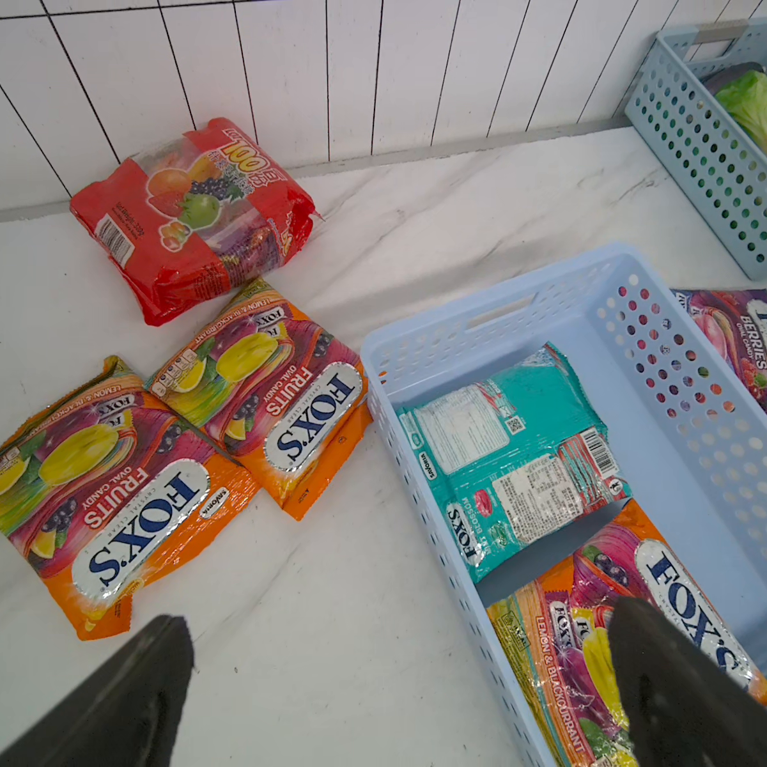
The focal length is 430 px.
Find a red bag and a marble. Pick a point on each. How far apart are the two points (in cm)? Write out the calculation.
Red bag: pixel (198, 214), depth ≈ 35.1 cm
Marble: pixel (339, 675), depth ≈ 29.0 cm
Offset across the image ≈ 33.5 cm
Depth offset = 35.1 - 29.0 = 6.1 cm
Distance = √(offset across the image² + depth offset²) = √(33.5² + 6.1²) = 34.1 cm
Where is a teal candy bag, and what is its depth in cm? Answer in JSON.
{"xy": [509, 445], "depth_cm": 32.4}
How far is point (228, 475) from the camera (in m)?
0.310
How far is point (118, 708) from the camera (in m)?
0.064
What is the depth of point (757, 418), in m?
0.302
